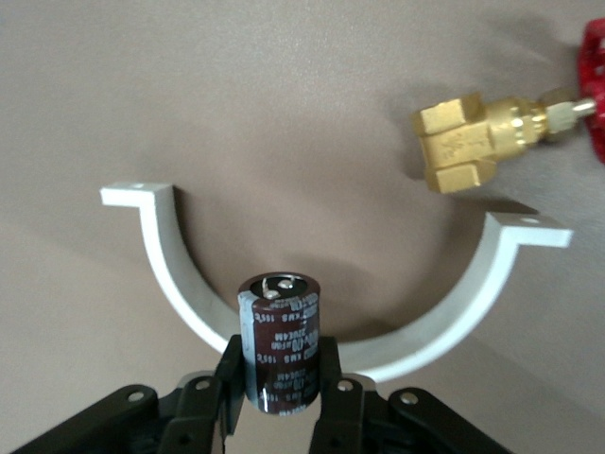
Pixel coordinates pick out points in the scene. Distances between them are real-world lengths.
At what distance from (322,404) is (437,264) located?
3.66 inches

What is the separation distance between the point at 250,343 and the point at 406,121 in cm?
11.2

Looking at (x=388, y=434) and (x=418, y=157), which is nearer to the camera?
(x=388, y=434)

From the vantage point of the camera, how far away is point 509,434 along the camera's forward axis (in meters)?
0.198

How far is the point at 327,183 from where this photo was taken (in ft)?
0.565

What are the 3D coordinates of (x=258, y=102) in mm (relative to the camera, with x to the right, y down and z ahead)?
(-21, -58, 166)

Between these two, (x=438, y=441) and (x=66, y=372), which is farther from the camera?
(x=66, y=372)

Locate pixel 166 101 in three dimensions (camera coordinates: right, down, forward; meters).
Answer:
(-0.065, -0.061, 0.172)

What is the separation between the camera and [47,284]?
21.5 centimetres

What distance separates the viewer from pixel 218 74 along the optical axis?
16.5 cm

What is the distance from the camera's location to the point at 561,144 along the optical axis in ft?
0.499

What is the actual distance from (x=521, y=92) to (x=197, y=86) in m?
0.140

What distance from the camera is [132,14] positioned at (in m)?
0.163

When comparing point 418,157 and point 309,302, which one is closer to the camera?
point 309,302

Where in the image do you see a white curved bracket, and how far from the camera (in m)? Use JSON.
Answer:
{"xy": [181, 285], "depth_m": 0.177}

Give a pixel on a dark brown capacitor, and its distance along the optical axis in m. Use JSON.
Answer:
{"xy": [279, 341], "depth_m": 0.129}

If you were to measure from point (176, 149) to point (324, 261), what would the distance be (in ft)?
0.299

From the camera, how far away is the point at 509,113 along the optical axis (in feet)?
0.423

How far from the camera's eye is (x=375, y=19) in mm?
149
